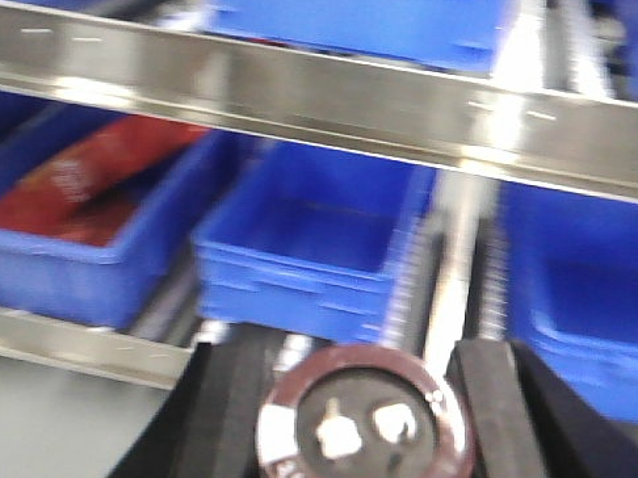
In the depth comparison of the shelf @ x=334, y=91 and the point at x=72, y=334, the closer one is the shelf @ x=334, y=91.
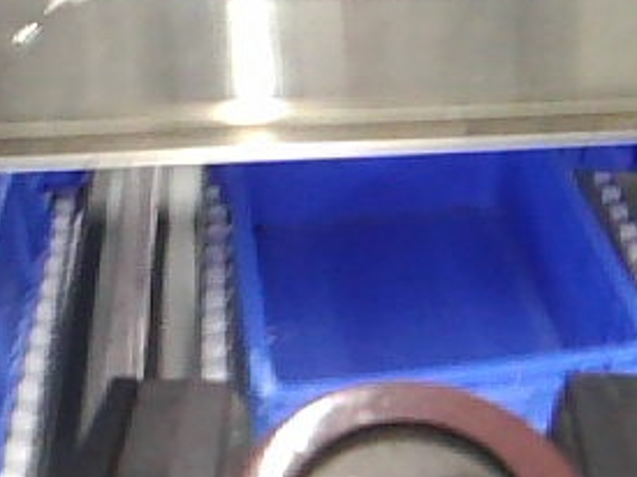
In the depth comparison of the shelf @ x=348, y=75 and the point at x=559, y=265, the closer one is the shelf @ x=348, y=75.
